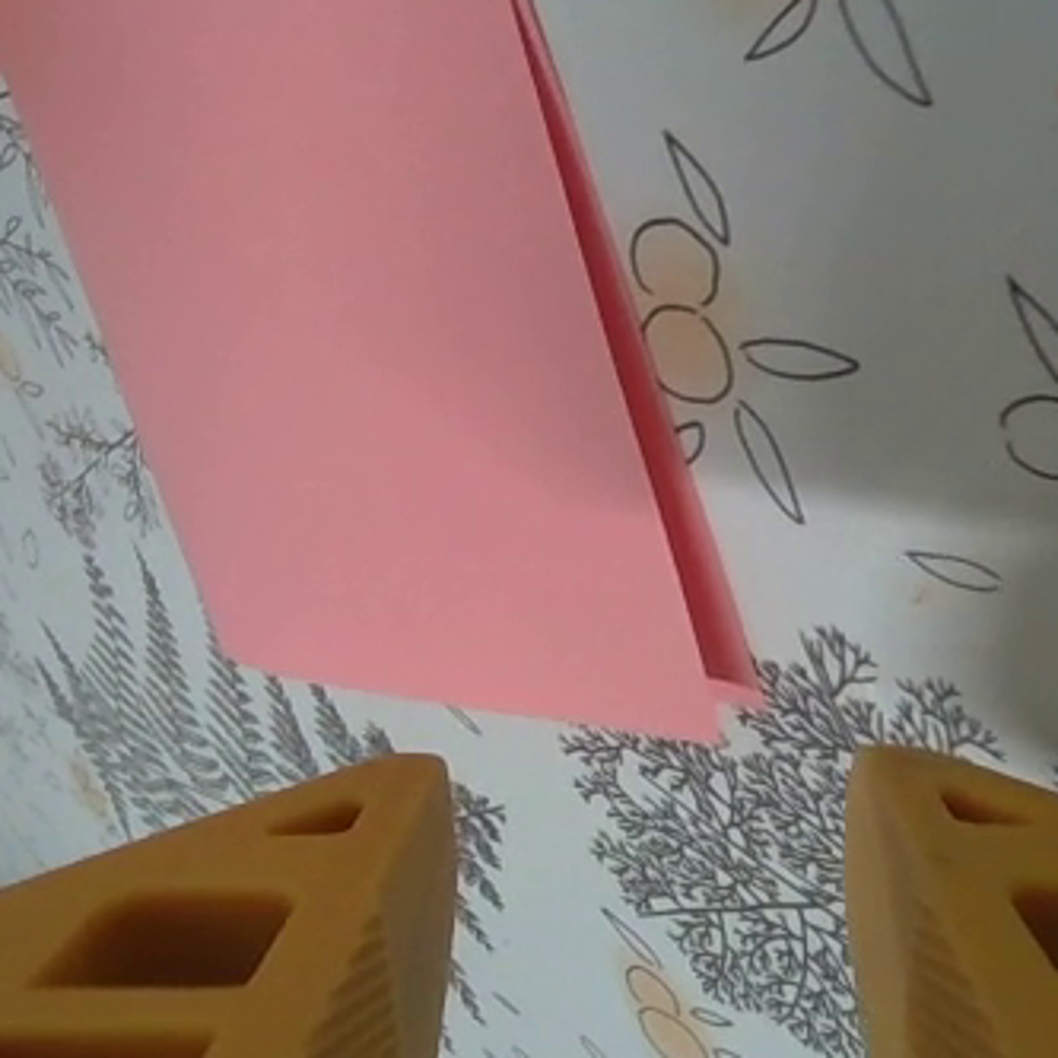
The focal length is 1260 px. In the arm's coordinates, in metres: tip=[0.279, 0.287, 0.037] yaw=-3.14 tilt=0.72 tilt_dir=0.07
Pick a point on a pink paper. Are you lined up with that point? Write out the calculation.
Pink paper: at (265, 42)
Spot straight below the gripper: (824, 655)
Gap right in the image ≈ -0.069 m
Gap up in the image ≈ 0.042 m
Image right, in the arm's axes = (cos(yaw), sin(yaw)) = (cos(-3.14), sin(-3.14)) = (-1.000, -0.002)
Image up, in the arm's axes = (-sin(yaw), cos(yaw)) = (0.002, -1.000)
Move = gap right * image right + gap up * image up = -0.069 * (-1.000, -0.002) + 0.042 * (0.002, -1.000) = (0.069, -0.042) m
Goal = tip + move = (0.279, 0.287) + (0.069, -0.042) = (0.348, 0.245) m
Distance to move = sqrt(0.069^2 + (-0.042)^2) = 0.081 m
Lined up (within 0.02 m)? 0.081 >= 0.02, so no
